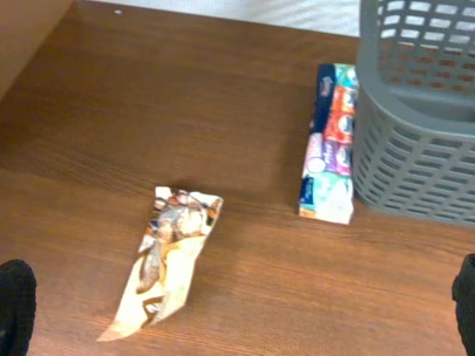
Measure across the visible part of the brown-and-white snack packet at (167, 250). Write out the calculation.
True span ≈ 18.1 cm
Endpoints: (138, 329), (190, 192)
Span in the image = sqrt((190 - 138)^2 + (329 - 192)^2) = 147 px
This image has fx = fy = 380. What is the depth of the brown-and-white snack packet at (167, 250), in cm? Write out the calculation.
Depth = focal length * true span / span in the image = 380 * 18.1 / 147 = 46.8 cm
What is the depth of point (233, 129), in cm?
64.4
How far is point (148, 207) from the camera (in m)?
0.567
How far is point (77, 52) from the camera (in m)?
0.742
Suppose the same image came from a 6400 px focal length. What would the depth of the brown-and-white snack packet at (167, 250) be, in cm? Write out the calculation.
Depth = focal length * true span / span in the image = 6400 * 18.1 / 147 = 788.0 cm
